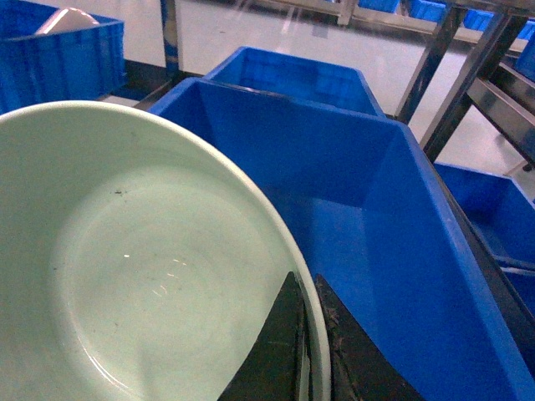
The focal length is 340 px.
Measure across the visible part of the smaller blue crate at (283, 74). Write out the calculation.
Actual size ≈ 33.5 cm
Edge pixels: (223, 62), (372, 93)
Size in pixels = √((372 − 223)² + (93 − 62)²) = 152 px
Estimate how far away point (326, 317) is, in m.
0.08
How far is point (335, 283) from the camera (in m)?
0.47
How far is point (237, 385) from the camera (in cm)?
6.1
